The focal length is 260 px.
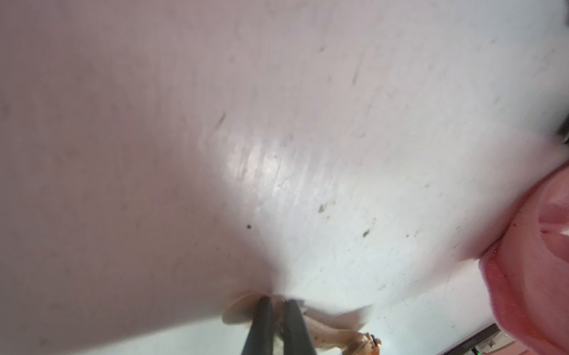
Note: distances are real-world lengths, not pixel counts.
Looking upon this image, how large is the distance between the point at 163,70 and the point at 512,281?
0.720 ft

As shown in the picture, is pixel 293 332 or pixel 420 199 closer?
pixel 293 332

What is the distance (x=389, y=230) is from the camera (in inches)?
4.15

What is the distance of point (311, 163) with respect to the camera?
0.224 ft

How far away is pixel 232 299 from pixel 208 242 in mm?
29

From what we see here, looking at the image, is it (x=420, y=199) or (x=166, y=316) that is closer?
(x=166, y=316)

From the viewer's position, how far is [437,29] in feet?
0.202

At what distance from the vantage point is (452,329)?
0.309m

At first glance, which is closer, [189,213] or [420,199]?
[189,213]

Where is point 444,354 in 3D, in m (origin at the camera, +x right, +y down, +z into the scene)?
(0.218, 0.226, 0.376)

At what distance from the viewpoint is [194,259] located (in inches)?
2.81

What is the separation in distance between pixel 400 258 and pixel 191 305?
0.093 meters

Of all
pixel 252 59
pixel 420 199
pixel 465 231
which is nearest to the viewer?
pixel 252 59

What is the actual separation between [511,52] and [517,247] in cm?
13.7

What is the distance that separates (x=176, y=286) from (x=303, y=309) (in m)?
0.060

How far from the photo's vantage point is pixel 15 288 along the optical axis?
0.054 meters

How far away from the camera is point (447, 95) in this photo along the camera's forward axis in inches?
2.95

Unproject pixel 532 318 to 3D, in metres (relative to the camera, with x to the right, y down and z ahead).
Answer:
(0.141, 0.075, 0.157)

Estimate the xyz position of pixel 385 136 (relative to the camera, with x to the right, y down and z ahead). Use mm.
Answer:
(28, -11, 73)

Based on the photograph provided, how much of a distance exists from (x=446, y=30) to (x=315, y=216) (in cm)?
5.6

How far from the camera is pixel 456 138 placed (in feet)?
0.288

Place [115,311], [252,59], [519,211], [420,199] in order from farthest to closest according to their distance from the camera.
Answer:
[519,211]
[420,199]
[115,311]
[252,59]

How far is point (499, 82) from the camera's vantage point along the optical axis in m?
0.083
